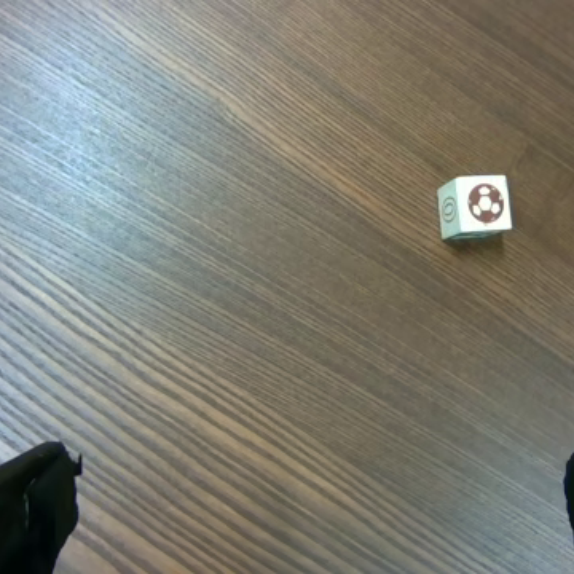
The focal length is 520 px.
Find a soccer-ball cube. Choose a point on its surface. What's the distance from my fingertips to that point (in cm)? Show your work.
Where the fingertips would meet: at (324, 471), depth ≈ 9.5 cm
Soccer-ball cube: at (475, 209), depth ≈ 27.7 cm
Forward = object depth - fingertip depth = 27.7 - 9.5 = 18.2 cm
Right of the fingertips ≈ 7.9 cm
Down from the fingertips ≈ -7.6 cm
Total distance = sqrt(forward^2 + right^2 + down^2) = sqrt(18.2^2 + 7.9^2 + (-7.6)^2) = 21.2 cm
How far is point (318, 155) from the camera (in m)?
0.295
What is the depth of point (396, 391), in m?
0.294
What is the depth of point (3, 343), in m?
0.260
